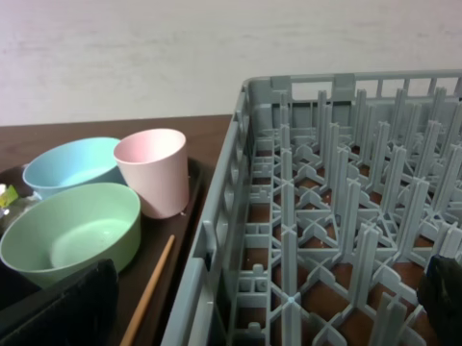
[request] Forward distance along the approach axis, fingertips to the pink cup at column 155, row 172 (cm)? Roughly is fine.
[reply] About 21 centimetres.
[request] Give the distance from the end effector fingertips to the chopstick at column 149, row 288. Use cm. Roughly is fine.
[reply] About 22 centimetres.
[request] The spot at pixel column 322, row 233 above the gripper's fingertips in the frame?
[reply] Yes.
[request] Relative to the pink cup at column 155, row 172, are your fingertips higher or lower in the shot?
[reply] Lower.
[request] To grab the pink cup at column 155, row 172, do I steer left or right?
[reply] Left.
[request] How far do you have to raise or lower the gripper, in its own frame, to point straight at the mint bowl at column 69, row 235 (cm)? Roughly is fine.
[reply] Down: 13 centimetres.
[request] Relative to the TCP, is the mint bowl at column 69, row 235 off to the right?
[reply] No.
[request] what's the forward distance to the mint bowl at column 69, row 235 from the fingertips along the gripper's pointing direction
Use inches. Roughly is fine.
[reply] About 8 inches.
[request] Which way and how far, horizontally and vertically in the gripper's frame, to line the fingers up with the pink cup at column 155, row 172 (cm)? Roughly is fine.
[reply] Left: 11 centimetres, then down: 6 centimetres.
